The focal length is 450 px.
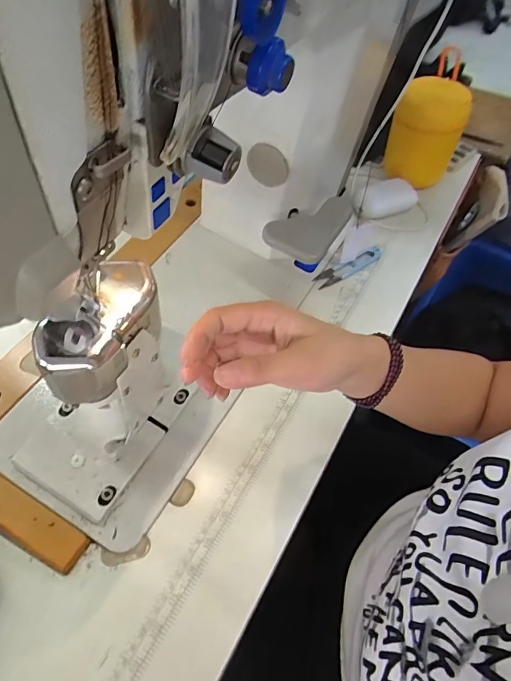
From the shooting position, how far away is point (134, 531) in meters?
0.399

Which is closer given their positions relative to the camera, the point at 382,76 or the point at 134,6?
the point at 134,6

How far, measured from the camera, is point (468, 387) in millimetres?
404

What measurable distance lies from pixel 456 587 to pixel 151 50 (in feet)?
1.066

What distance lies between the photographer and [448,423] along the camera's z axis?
410mm

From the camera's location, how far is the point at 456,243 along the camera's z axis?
0.675m

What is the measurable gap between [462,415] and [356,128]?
38.9 centimetres

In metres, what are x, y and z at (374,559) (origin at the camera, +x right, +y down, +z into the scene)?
(0.112, 0.205, 0.422)

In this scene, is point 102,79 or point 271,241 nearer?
point 102,79

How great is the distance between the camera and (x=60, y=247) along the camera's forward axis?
0.174 meters

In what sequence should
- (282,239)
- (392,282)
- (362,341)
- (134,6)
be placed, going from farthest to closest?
(392,282) > (282,239) > (362,341) > (134,6)

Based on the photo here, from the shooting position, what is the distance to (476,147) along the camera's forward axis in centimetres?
71.3

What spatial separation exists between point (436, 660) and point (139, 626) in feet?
0.767

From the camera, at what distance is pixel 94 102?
0.161 metres

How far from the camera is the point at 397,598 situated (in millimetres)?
298

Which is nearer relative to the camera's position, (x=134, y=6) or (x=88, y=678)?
(x=134, y=6)

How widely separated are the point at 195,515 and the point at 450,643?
232mm

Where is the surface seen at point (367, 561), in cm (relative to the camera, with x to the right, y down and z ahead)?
(10.8, 21.3, 43.3)

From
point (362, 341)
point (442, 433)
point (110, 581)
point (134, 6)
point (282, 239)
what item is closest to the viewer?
point (134, 6)

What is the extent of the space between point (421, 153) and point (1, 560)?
66.4cm

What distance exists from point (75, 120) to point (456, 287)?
0.840 meters

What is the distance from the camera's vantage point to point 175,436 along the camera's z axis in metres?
0.439

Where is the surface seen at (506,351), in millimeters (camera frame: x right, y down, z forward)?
(347, 15, 622)
